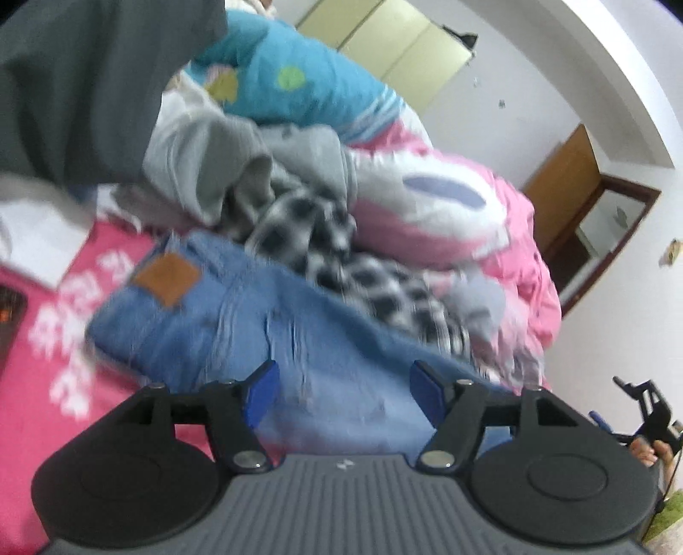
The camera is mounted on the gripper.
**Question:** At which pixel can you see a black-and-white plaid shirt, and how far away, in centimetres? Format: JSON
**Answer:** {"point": [325, 239], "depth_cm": 41.7}

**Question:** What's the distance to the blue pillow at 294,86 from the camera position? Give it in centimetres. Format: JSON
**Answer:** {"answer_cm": 46.0}

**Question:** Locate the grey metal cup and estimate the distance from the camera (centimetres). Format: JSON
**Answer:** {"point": null, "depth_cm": null}

